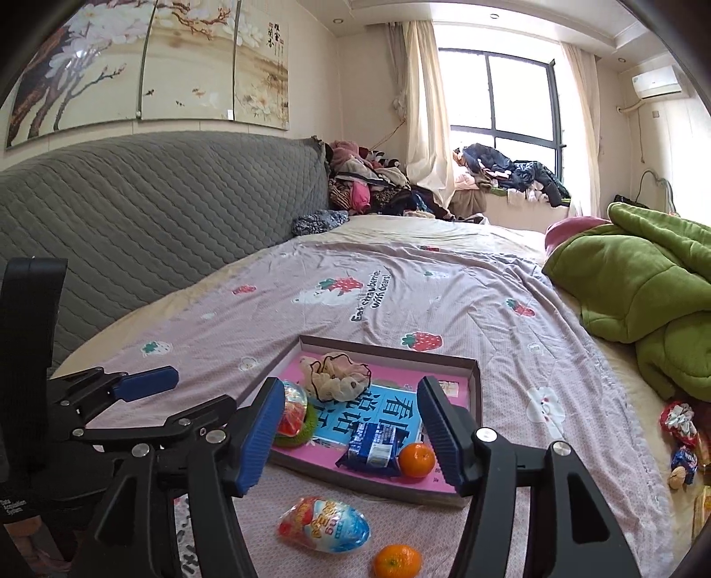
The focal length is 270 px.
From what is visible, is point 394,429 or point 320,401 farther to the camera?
point 320,401

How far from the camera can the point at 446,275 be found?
730 mm

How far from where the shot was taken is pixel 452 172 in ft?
7.335

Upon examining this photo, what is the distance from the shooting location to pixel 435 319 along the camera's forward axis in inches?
21.63

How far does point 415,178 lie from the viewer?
2.184 metres

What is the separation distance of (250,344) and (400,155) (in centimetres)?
255.2

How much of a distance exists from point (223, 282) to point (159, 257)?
252 millimetres

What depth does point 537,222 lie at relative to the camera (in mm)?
2273

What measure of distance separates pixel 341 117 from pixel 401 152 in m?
0.763

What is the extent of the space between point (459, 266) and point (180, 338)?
776 millimetres

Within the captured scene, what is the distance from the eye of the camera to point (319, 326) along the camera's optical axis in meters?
0.547

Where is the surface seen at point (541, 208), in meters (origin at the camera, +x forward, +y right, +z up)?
(2.185, 1.950, 1.059)

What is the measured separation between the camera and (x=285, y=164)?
53.63 inches

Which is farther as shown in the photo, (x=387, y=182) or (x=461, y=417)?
(x=387, y=182)

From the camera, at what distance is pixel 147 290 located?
0.673 meters

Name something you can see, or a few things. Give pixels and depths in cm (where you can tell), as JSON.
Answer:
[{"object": "scrunchie", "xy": [338, 378], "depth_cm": 35.0}, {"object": "shallow pink-lined box", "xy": [474, 391], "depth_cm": 34.5}, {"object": "grey padded headboard", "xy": [147, 214], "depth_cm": 64.7}, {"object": "blue packet", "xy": [373, 447], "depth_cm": 26.4}, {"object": "green quilt", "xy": [645, 289]}]

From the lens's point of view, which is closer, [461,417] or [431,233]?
[461,417]

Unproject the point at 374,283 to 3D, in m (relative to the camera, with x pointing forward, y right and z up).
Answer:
(0.707, 0.056, 0.071)
